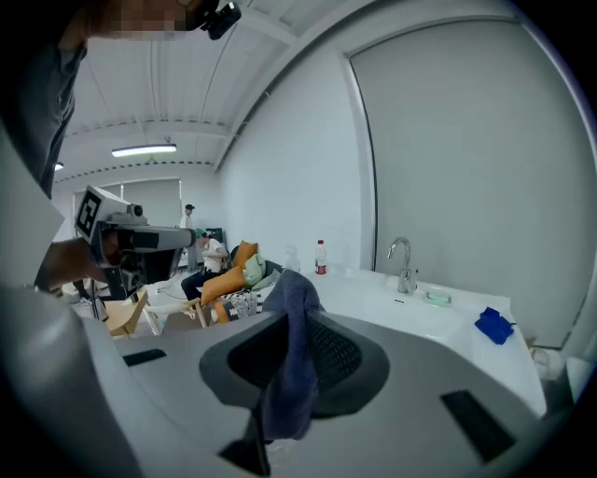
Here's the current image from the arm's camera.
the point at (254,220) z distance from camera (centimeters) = 182
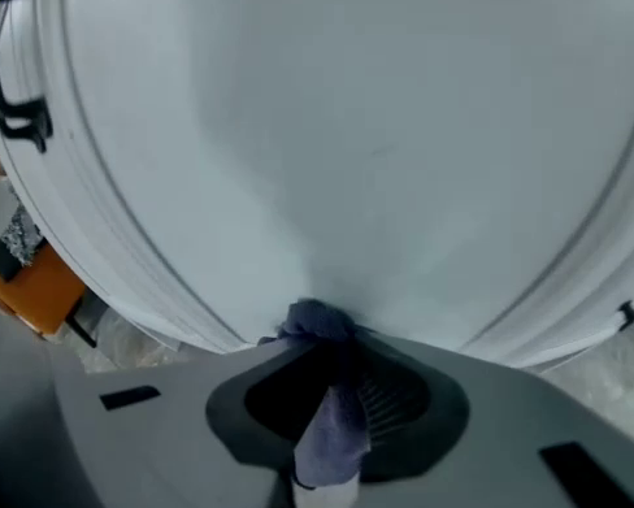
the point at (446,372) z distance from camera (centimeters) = 6
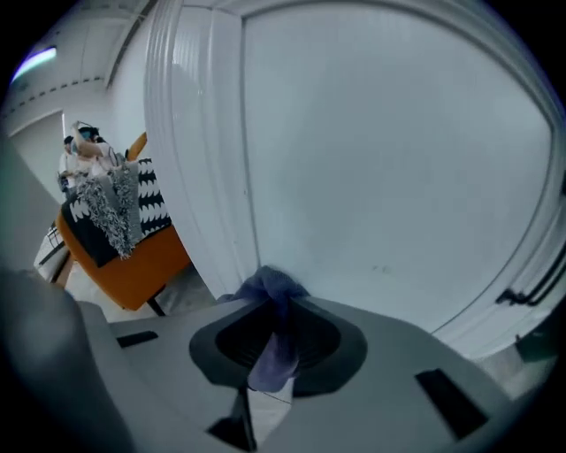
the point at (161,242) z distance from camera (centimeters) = 35
